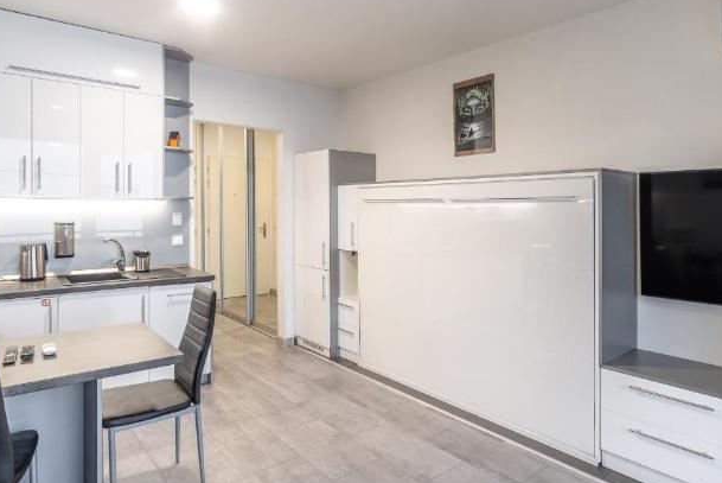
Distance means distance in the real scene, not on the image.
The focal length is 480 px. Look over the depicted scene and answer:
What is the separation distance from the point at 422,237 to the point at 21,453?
8.42 feet

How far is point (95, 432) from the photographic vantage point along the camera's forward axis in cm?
227

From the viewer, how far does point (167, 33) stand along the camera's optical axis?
11.7 ft

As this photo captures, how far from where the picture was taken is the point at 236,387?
3989mm

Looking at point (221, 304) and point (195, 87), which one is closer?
point (195, 87)

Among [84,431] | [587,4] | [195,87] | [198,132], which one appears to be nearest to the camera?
[84,431]

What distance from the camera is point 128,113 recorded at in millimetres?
3759

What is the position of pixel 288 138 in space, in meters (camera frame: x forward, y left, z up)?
(4.98, 0.74, 1.11)

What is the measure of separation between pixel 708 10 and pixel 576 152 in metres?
1.07

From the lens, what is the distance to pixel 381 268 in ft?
13.4

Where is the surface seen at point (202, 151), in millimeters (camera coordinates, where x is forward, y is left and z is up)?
(6474, 2123, 1252)

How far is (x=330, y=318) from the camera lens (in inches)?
183

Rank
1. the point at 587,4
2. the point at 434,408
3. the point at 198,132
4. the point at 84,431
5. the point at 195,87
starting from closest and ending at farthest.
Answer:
1. the point at 84,431
2. the point at 587,4
3. the point at 434,408
4. the point at 195,87
5. the point at 198,132

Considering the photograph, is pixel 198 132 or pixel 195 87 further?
pixel 198 132

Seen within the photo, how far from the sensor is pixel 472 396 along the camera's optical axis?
3.35 meters

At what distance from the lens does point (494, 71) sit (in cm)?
364

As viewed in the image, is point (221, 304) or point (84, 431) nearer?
point (84, 431)

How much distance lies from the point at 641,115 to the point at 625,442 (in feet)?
6.13

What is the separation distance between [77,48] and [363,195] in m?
2.42

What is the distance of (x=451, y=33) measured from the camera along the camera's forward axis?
11.3 ft

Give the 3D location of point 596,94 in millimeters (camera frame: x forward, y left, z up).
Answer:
(3000, -1568, 983)

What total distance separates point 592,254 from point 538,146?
112 cm

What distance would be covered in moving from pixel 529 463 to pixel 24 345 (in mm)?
2674
